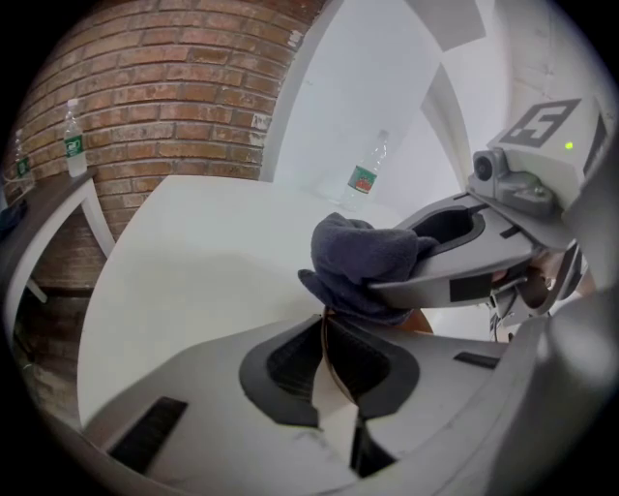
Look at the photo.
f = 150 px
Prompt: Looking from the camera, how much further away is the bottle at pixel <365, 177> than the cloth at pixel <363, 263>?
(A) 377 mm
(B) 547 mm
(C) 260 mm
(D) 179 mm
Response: C

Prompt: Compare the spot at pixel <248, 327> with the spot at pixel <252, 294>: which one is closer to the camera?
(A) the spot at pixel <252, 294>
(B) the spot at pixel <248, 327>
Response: B

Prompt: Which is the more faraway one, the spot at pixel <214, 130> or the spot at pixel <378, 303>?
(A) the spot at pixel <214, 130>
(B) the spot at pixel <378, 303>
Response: A

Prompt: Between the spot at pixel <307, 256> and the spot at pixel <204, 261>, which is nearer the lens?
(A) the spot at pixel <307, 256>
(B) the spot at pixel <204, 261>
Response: B

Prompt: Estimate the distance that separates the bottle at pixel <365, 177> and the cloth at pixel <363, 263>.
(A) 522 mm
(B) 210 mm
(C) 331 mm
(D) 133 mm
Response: C

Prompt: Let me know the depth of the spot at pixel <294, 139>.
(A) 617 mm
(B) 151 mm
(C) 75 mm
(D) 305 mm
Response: D

